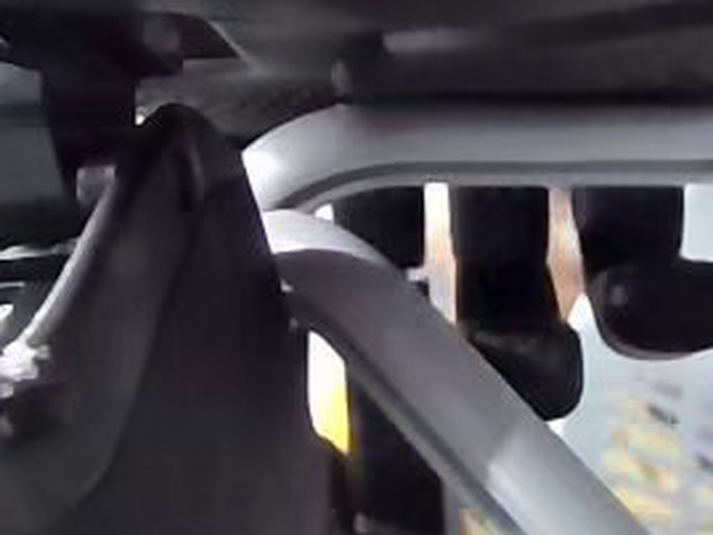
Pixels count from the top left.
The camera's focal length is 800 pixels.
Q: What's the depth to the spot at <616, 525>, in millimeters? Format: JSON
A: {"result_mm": 88}
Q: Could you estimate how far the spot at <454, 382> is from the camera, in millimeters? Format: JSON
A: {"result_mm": 87}
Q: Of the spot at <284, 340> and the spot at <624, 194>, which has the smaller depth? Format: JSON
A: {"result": "spot at <284, 340>"}
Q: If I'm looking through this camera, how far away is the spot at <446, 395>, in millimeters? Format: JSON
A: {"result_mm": 87}
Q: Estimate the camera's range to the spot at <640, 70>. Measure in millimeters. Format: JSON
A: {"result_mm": 73}
